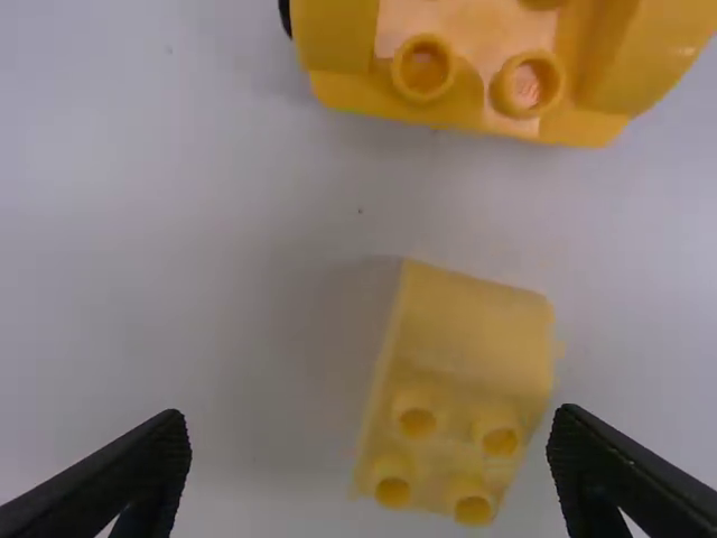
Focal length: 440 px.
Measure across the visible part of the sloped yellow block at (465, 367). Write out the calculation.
Physical size: about 4.9 cm
Edge pixels: (429, 511), (488, 281)
Size in pixels = sqrt((488 - 429)^2 + (511 - 281)^2) = 237 px
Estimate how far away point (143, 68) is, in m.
0.09
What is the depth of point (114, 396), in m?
0.11
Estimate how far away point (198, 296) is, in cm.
10.1
